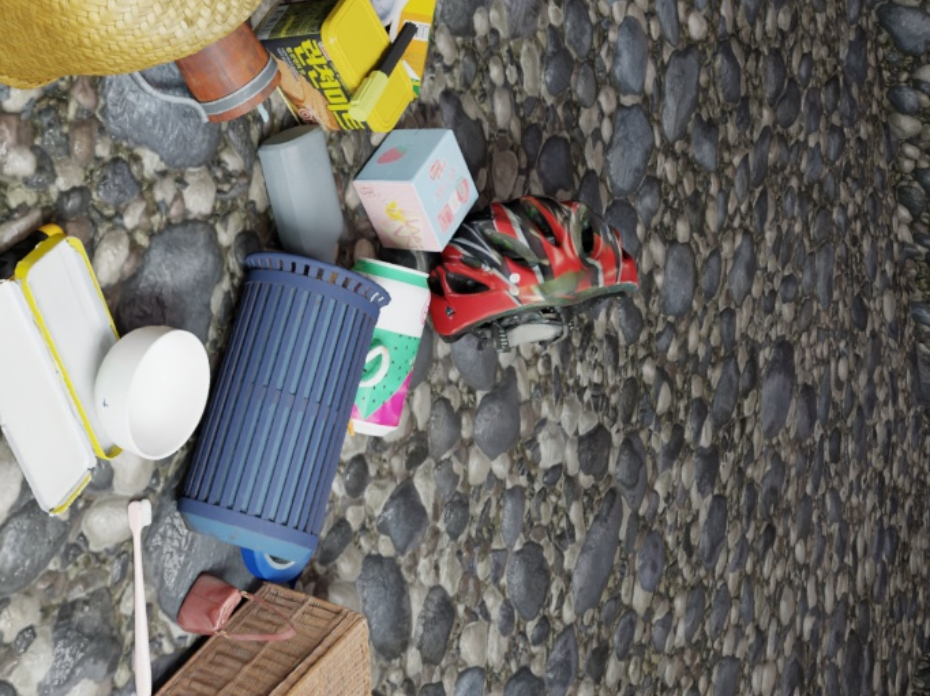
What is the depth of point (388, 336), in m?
1.200
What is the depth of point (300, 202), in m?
1.191
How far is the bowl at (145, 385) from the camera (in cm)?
100.8
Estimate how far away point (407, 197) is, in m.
1.284
